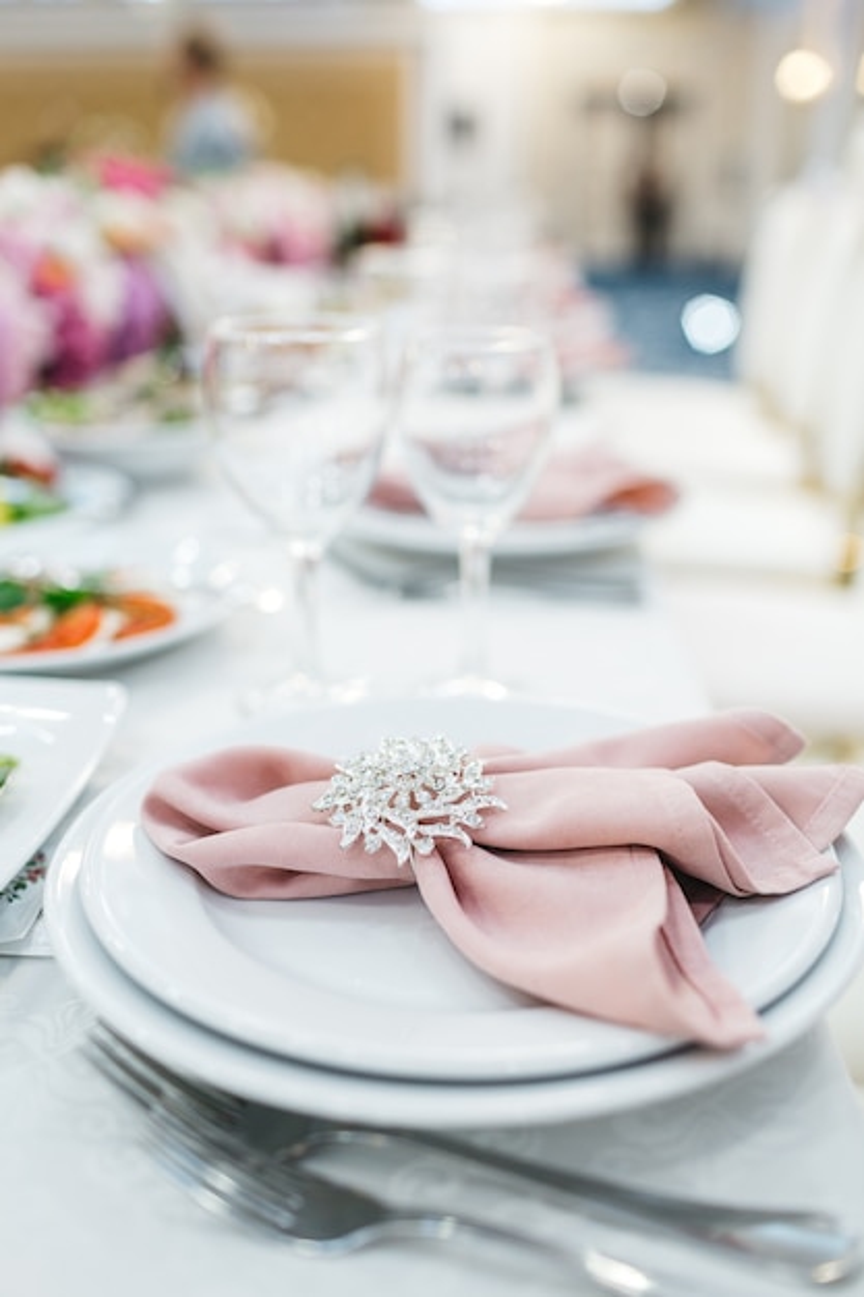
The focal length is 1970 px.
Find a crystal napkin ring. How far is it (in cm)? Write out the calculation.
Location: (409, 796)
Opposite edges: (313, 809), (492, 784)
Apparent size = √((492 − 313)² + (809 − 784)²) = 181 px
Actual size ≈ 6.2 cm
Distance from the camera = focal length × actual size / apparent size = 1970 × 6.2 / 181 = 67.5 cm
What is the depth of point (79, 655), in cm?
90.1
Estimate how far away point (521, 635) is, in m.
1.010
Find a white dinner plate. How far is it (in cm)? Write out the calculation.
Location: (392, 935)
Opposite edges: (88, 910), (809, 966)
Apparent size = √((809 − 88)² + (966 − 910)²) = 723 px
Actual size ≈ 23.3 cm
Distance from the camera = focal length × actual size / apparent size = 1970 × 23.3 / 723 = 63.5 cm
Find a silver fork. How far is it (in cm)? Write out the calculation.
Location: (601, 1200)
Opposite edges: (98, 1063), (856, 1262)
Apparent size = √((856 − 98)² + (1262 − 1063)²) = 784 px
Actual size ≈ 22.7 cm
Distance from the camera = focal length × actual size / apparent size = 1970 × 22.7 / 784 = 57.0 cm
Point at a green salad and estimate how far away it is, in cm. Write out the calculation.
Location: (123, 396)
Opposite edges: (30, 413), (193, 384)
Apparent size = √((193 − 30)² + (413 − 384)²) = 166 px
Actual size ≈ 12.9 cm
Distance from the camera = focal length × actual size / apparent size = 1970 × 12.9 / 166 = 153.1 cm
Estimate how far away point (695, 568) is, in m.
1.673
